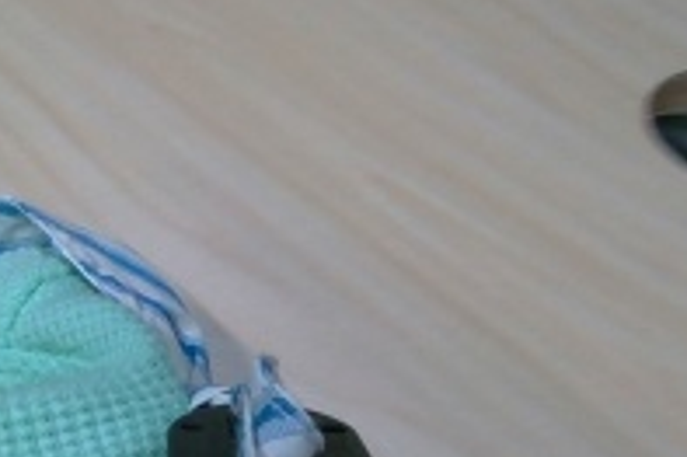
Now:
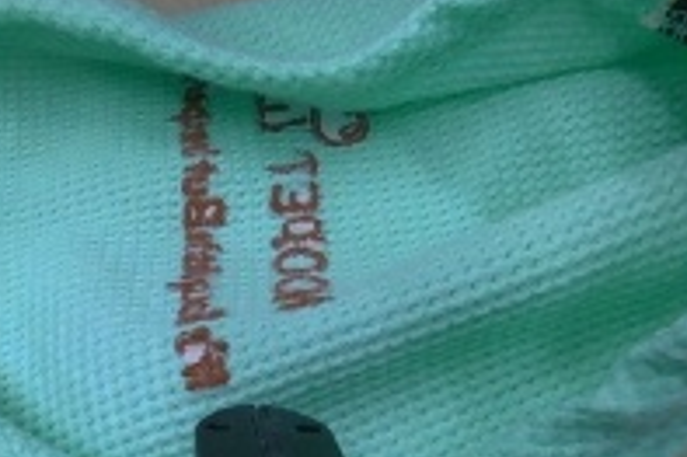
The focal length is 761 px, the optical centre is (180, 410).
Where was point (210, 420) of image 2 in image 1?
on the gripper
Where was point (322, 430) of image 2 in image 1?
on the gripper
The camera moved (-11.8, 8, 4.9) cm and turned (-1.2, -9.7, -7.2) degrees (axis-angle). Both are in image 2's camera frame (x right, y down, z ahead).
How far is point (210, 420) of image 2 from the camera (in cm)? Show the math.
In image 1: it moves with the camera, so can't triangulate
Depth by eye ~ 9.6 cm
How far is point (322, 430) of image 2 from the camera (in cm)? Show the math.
In image 1: it moves with the camera, so can't triangulate
Depth by eye ~ 9.2 cm
